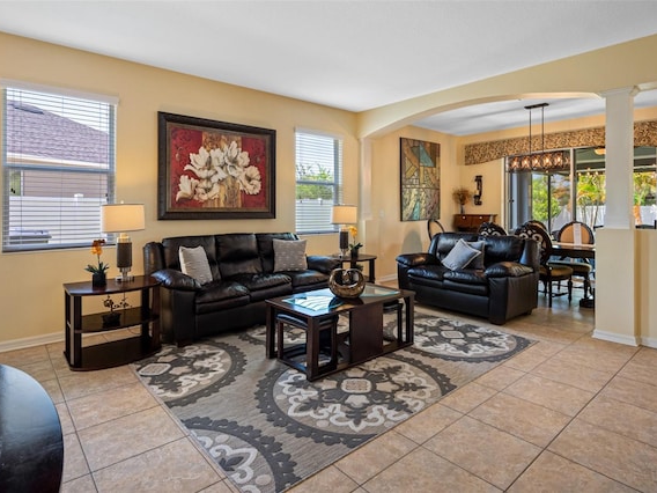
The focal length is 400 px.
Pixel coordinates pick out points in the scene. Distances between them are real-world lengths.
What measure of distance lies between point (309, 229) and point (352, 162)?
1.34 m

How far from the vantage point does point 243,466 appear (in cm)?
196

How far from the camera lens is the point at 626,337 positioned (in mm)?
3684

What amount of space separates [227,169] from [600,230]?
163 inches

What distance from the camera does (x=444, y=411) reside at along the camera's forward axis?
246 centimetres

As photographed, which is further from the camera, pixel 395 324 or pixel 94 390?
pixel 395 324

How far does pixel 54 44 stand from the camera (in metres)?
3.79

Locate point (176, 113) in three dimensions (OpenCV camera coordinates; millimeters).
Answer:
(-1708, -1490, 4532)

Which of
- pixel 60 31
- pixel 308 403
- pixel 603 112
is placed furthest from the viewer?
pixel 603 112

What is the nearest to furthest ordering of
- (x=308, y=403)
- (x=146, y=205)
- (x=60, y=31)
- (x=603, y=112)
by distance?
(x=308, y=403)
(x=60, y=31)
(x=146, y=205)
(x=603, y=112)

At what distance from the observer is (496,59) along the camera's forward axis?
159 inches

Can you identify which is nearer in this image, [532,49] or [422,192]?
[532,49]

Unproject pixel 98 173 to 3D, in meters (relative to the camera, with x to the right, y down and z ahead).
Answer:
(-2.31, -0.74, 4.07)

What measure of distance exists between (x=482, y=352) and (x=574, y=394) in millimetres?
862

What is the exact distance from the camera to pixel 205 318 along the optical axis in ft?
12.3

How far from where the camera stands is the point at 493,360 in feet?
10.8

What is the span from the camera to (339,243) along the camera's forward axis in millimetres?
5806

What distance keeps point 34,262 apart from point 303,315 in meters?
2.69

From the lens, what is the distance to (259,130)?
17.0 feet

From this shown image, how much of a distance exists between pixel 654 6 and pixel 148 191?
4817 millimetres

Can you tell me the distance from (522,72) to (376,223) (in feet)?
9.98

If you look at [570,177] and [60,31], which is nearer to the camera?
[60,31]

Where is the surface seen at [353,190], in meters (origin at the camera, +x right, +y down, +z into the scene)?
(0.40, -0.90, 6.36)
